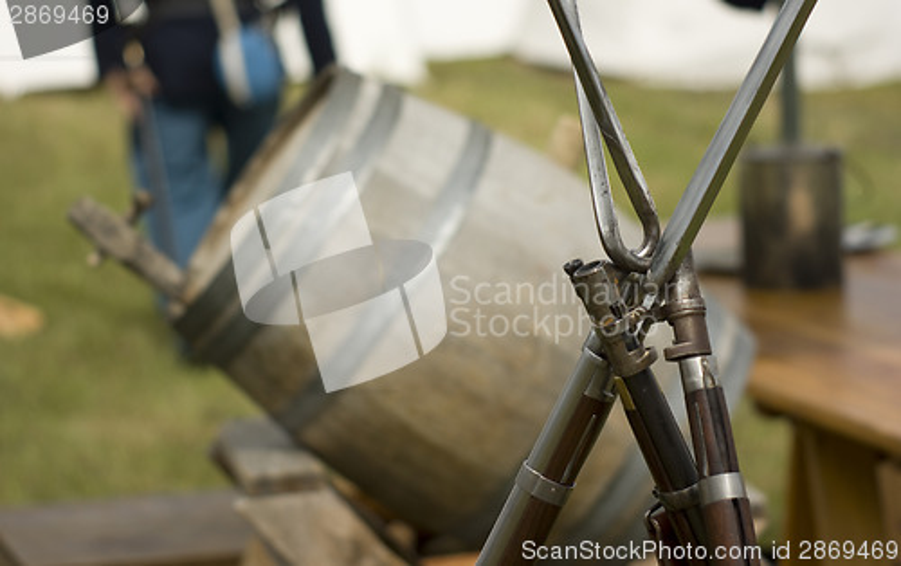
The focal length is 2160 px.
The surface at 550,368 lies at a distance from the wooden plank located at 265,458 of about 0.65 m.
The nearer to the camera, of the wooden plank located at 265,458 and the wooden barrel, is the wooden barrel.
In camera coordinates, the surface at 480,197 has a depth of 2.98 m.
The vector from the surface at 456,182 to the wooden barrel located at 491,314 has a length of 0.24 m.
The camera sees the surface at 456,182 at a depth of 2.98 m.
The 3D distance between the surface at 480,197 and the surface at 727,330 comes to 0.45 m.
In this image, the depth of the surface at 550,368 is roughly 2.90 m.
